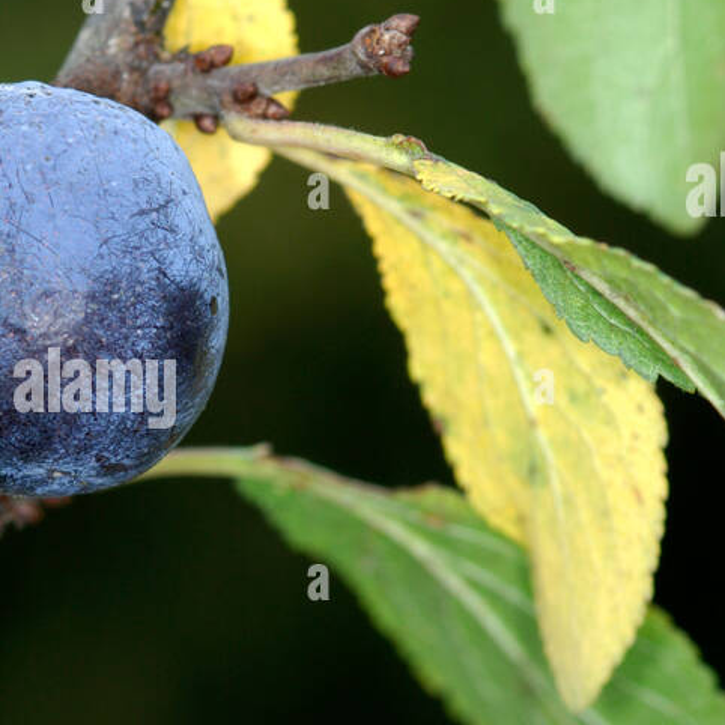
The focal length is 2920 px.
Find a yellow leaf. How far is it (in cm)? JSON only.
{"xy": [525, 417], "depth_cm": 10.0}
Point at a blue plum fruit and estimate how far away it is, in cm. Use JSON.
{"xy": [36, 291], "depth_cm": 8.5}
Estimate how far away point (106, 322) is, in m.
0.086
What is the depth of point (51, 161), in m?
0.086
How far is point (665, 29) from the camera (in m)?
0.118
